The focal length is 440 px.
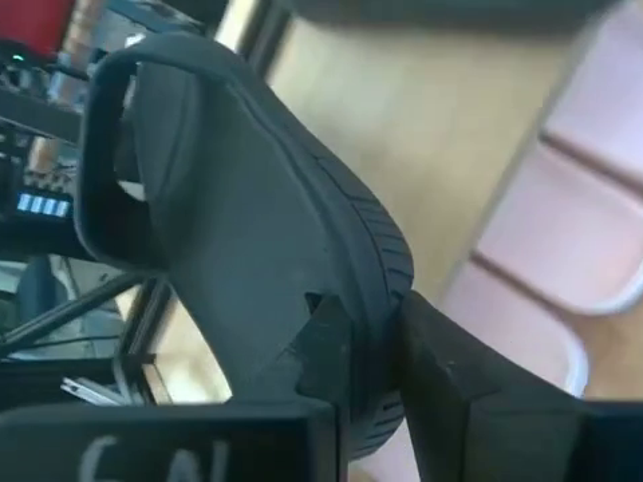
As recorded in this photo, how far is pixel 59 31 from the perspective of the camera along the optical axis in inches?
63.18

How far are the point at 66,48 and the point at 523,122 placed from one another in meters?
1.807

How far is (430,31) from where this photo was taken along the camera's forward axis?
8.62 inches

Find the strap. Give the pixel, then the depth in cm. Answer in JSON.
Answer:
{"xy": [99, 147], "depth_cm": 18.8}

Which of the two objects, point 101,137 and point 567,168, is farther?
point 567,168

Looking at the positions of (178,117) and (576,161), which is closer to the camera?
(178,117)

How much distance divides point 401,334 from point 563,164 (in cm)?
23.9

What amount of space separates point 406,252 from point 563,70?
0.118 meters

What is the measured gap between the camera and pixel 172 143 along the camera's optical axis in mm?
177

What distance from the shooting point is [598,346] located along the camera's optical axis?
26.3 cm

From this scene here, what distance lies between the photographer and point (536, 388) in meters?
0.060

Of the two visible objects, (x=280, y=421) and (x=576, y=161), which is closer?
(x=280, y=421)

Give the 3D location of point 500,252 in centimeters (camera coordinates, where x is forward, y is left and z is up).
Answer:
(29.3, -12.3, -0.8)

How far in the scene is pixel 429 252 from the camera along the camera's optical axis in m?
0.200

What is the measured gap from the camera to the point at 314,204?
0.363ft

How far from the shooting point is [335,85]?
0.265 metres

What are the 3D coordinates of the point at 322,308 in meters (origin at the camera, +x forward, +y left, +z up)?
(0.091, 0.000, -0.014)

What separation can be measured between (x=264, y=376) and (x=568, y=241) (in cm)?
25.9
